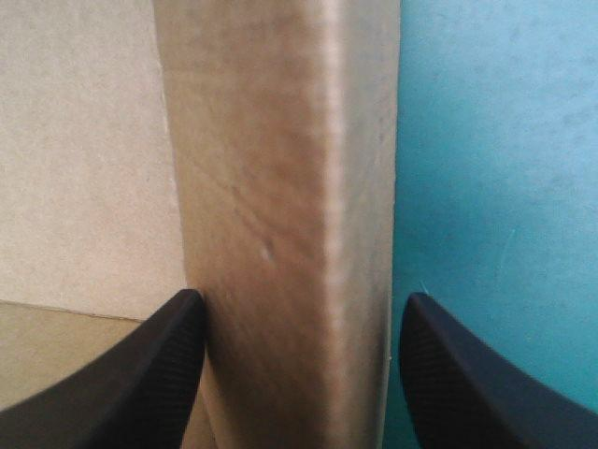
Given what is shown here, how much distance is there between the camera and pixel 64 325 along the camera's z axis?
19.8 cm

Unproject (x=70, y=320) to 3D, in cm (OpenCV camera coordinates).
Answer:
(-9.8, 5.1, 20.0)

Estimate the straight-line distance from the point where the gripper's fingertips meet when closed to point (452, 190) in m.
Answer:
0.067

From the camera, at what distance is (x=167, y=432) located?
0.094 m

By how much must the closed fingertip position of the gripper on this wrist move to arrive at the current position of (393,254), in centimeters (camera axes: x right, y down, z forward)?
(3.2, -1.4, 3.9)

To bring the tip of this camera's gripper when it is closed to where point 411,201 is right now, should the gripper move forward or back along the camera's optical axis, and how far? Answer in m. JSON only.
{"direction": "forward", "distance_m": 0.033}

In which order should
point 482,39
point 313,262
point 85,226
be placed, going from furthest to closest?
1. point 85,226
2. point 482,39
3. point 313,262

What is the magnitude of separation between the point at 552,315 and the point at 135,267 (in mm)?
155

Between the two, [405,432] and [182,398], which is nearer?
[182,398]

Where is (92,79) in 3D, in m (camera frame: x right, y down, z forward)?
(-0.077, -0.046, 0.175)

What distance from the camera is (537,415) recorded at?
69 mm

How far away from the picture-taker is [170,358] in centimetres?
9.3

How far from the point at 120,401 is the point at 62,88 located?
0.146m

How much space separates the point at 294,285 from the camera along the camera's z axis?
85 millimetres

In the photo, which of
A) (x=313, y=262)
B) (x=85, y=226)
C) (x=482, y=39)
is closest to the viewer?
(x=313, y=262)

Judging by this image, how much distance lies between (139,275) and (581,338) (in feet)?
0.534

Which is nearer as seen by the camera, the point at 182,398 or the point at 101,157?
the point at 182,398

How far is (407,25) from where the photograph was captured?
5.66 inches

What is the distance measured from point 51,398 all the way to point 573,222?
0.474ft

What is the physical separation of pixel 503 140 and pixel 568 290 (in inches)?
2.07

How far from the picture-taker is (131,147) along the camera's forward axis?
17.8cm

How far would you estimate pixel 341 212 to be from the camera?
7.8 cm

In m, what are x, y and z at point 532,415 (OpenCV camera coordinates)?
(0.034, 0.031, 0.068)

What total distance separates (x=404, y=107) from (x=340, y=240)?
0.276 ft

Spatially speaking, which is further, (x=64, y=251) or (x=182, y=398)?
(x=64, y=251)

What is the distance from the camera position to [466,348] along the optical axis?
3.57 inches

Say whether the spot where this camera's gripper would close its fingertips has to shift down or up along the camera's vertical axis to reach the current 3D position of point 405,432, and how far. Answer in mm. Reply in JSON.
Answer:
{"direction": "down", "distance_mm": 55}
